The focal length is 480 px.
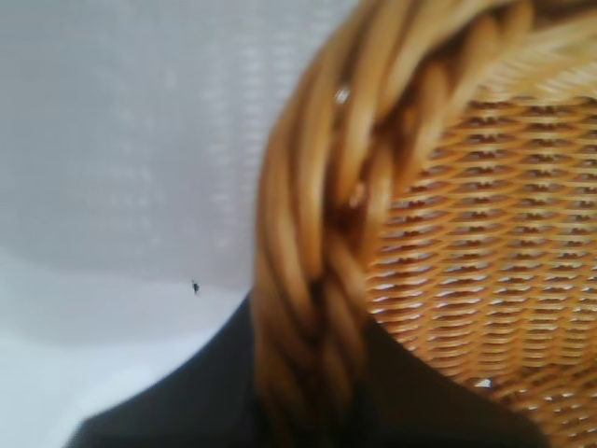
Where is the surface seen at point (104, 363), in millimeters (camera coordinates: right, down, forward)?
(-90, 69, 220)

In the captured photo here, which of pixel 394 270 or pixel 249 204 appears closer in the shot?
pixel 394 270

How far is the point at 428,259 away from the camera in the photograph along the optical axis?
158mm

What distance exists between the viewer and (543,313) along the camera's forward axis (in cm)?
17.7

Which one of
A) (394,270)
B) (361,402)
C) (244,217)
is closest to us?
(361,402)

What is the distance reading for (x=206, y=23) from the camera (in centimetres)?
17.4

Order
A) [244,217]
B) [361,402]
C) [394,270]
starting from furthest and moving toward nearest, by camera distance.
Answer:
[244,217], [394,270], [361,402]

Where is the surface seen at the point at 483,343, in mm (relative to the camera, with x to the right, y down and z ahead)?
(66, 48, 177)

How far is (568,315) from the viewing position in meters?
0.180

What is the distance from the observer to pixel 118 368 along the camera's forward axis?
0.223 meters

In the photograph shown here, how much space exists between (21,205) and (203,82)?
0.083m

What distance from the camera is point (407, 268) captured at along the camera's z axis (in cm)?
15.8

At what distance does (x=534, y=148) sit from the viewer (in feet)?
0.495

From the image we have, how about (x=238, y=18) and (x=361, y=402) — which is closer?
(x=361, y=402)

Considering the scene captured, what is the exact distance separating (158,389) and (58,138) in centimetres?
13.8

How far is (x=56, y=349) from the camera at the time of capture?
211 millimetres

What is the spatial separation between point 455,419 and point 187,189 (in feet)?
0.516

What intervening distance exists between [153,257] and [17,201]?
2.14 inches

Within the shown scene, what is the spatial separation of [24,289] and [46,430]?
0.077m

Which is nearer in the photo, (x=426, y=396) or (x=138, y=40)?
(x=426, y=396)

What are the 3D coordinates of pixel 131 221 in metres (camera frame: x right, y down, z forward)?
(-0.070, 0.004, 0.196)

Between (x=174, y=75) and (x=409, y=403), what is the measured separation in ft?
0.493

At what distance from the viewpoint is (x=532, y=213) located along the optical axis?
0.525 feet
